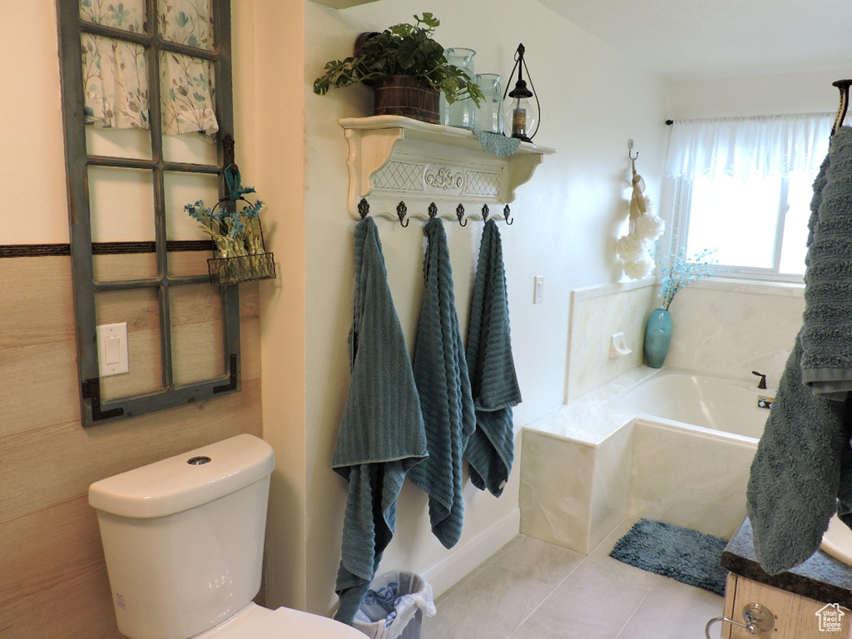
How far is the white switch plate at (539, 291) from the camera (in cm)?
265.8
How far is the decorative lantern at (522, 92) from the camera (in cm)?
211.9
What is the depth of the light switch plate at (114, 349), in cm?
139.8
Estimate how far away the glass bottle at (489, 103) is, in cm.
197.0
